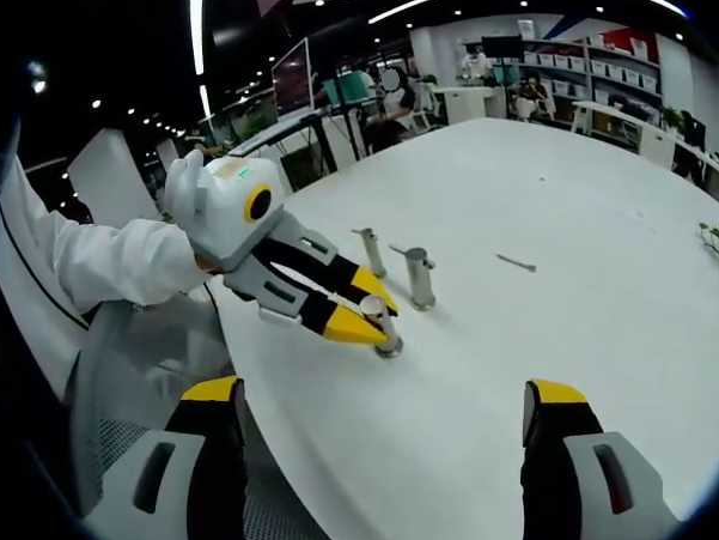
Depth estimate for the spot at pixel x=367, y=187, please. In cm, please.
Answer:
52.1 cm
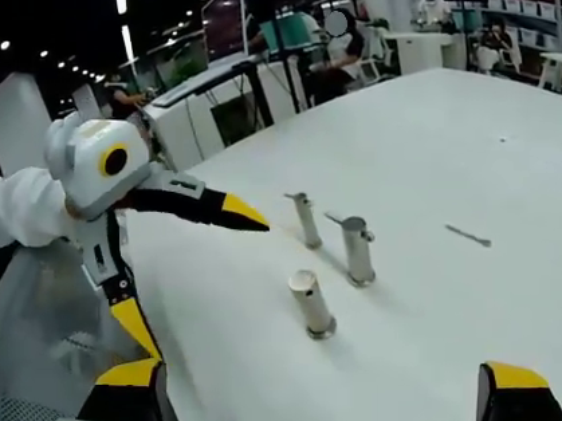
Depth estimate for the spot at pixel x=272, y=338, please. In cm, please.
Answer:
22.5 cm
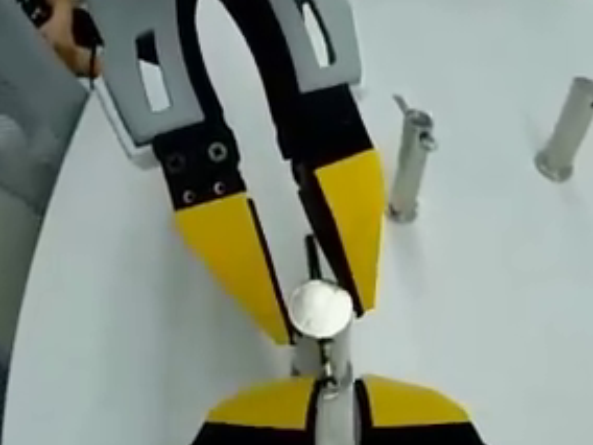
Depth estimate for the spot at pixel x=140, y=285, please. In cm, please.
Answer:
21.2 cm
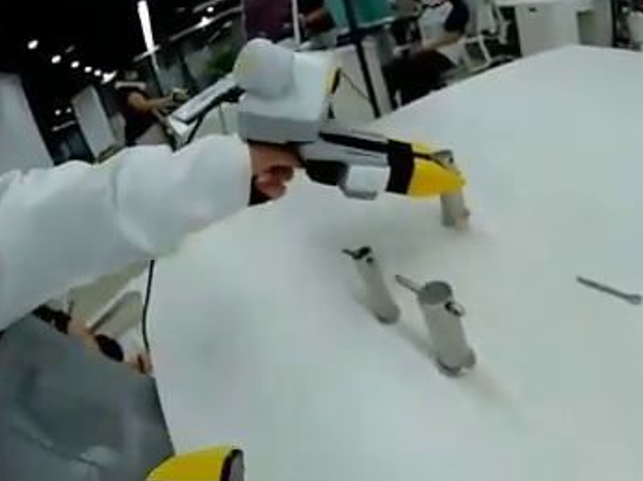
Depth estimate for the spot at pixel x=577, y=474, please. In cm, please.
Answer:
14.2 cm
